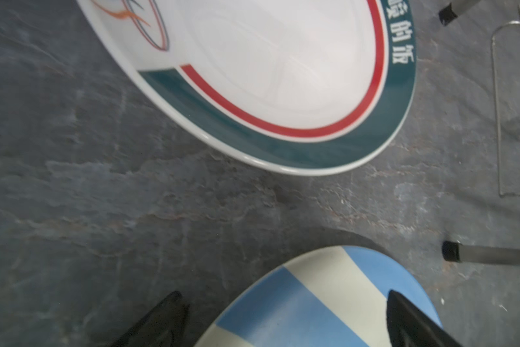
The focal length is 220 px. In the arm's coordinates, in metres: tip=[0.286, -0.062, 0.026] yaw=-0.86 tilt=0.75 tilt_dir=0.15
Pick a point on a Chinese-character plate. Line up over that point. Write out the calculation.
Chinese-character plate: at (278, 66)
Going straight down, the gripper lands at: (273, 293)
Offset right in the image ~ 0.004 m
Offset up in the image ~ 0.115 m
Image right, in the arm's axes = (cos(yaw), sin(yaw)) = (cos(-0.86), sin(-0.86)) = (0.652, -0.758)
Image up, in the arm's axes = (-sin(yaw), cos(yaw)) = (0.758, 0.652)
Move = offset right * image right + offset up * image up = 0.004 * (0.652, -0.758) + 0.115 * (0.758, 0.652) = (0.090, 0.072) m
Target = tip + move = (0.286, -0.062) + (0.090, 0.072) = (0.376, 0.010) m
Length of the move = sqrt(0.090**2 + 0.072**2) = 0.115 m
Lined up before moving (within 0.02 m)? 0.115 >= 0.02, so no
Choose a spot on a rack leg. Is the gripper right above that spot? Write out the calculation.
Rack leg: at (449, 16)
Going straight down, the gripper lands at: (273, 293)
Offset right in the image ~ 0.199 m
Offset up in the image ~ 0.226 m
Image right, in the arm's axes = (cos(yaw), sin(yaw)) = (cos(-0.86), sin(-0.86)) = (0.652, -0.758)
Image up, in the arm's axes = (-sin(yaw), cos(yaw)) = (0.758, 0.652)
Move = offset right * image right + offset up * image up = 0.199 * (0.652, -0.758) + 0.226 * (0.758, 0.652) = (0.301, -0.003) m
Target = tip + move = (0.286, -0.062) + (0.301, -0.003) = (0.587, -0.065) m
Length of the move = sqrt(0.301**2 + (-0.003)**2) = 0.301 m
Lined up (within 0.02 m)? 0.301 >= 0.02, so no
